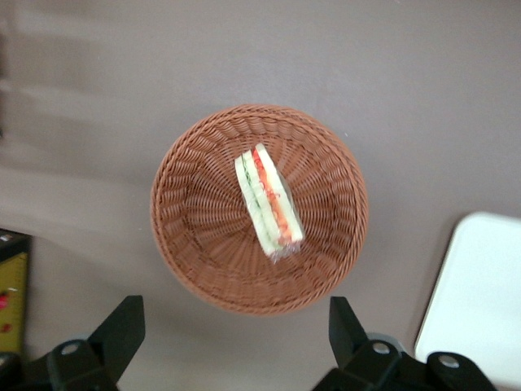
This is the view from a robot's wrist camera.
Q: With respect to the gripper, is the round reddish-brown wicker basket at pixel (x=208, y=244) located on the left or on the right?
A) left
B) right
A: A)
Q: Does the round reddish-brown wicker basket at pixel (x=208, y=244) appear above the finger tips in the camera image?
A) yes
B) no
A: A)
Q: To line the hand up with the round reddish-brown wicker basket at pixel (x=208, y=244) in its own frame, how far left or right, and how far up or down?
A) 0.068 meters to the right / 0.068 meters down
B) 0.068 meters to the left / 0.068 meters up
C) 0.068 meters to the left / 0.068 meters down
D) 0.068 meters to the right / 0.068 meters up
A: C)
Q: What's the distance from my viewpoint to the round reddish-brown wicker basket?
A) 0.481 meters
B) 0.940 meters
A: A)
